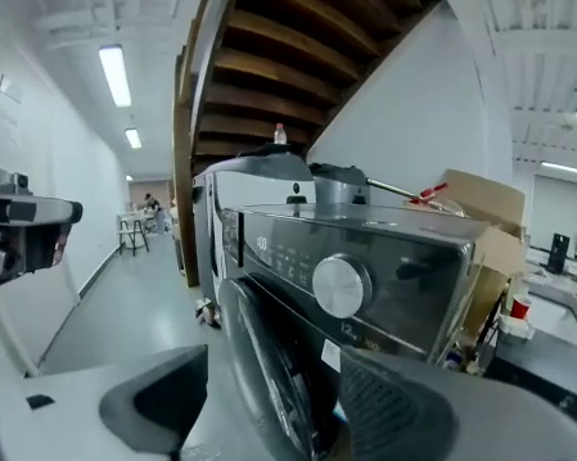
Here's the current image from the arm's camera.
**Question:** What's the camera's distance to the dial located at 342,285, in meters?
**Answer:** 0.186 meters

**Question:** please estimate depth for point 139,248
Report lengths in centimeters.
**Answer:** 315.1 centimeters

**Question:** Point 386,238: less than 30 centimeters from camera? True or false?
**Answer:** True

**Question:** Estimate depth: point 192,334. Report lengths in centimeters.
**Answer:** 109.5 centimeters

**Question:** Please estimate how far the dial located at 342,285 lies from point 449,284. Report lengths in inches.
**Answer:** 3.7 inches

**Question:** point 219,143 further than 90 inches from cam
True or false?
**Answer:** False

